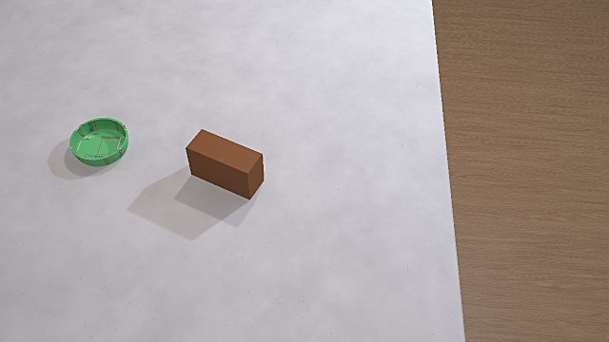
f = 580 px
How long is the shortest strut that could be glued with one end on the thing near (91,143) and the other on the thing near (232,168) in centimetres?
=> roughly 9.8 centimetres
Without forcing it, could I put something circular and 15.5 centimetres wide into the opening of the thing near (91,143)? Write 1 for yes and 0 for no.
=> 0
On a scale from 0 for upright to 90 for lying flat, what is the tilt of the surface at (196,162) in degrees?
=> roughly 0 deg
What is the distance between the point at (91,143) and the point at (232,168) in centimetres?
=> roughly 22.5 centimetres
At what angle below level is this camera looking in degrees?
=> roughly 52 deg
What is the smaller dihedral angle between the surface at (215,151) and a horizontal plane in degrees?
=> roughly 0 deg
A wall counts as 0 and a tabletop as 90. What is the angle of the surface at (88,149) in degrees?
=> roughly 90 deg
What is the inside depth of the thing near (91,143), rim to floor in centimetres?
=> roughly 1.7 centimetres
